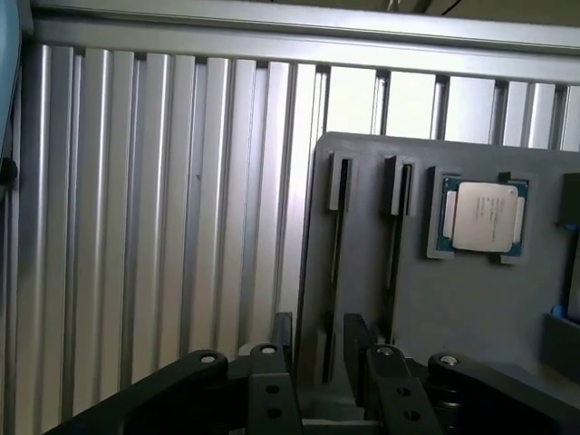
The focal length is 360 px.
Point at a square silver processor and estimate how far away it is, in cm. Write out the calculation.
Pixel: (486, 206)
Endpoints: (484, 251), (488, 183)
Span in the image = √((488 − 484)² + (251 − 183)²) = 68 px
Physical span ≈ 4.2 cm
Depth = focal length × physical span / span in the image = 360 × 4.2 / 68 = 22.2 cm
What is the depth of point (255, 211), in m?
0.24
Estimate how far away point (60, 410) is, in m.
0.24
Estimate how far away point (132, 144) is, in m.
0.24
